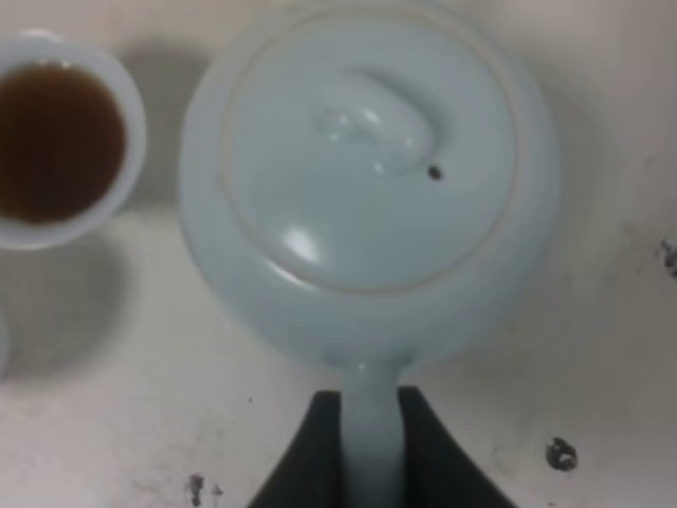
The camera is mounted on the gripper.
i need the depth for point 648,286
The camera is 0.204 meters from point 648,286.

depth from camera for point 8,487
Somewhere near 0.194 meters.

Give me the depth of point 523,437.
Looks like 0.198 meters.

How much distance separates the camera from point 67,473?
That's 0.195 meters.

How far from the camera would you say point 657,186 is?
Somewhere near 0.209 meters.

Tell me the distance from the viewpoint to point 215,465.
I'd say 0.196 meters.

